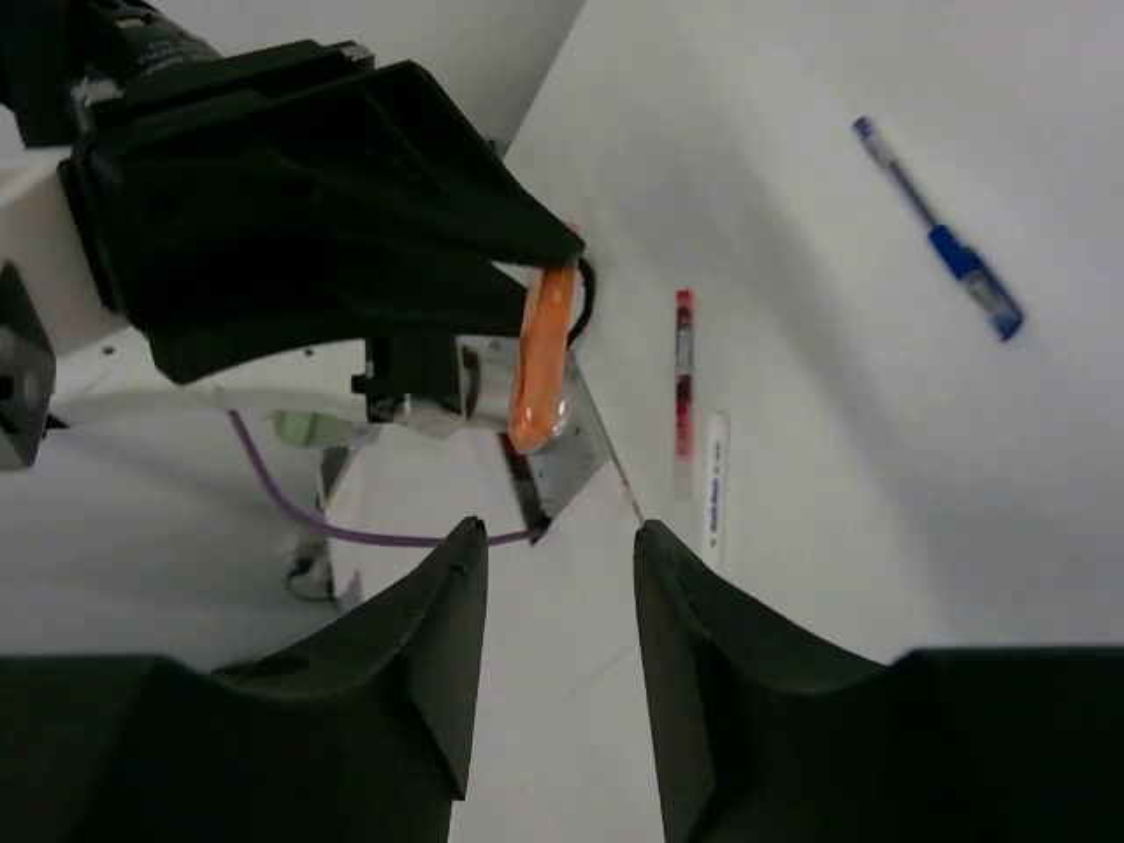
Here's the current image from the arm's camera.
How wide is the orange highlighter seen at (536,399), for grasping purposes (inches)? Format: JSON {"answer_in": 0.5}
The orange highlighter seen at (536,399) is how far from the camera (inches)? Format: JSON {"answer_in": 7.2}
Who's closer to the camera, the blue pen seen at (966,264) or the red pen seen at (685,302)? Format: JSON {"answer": "blue pen"}
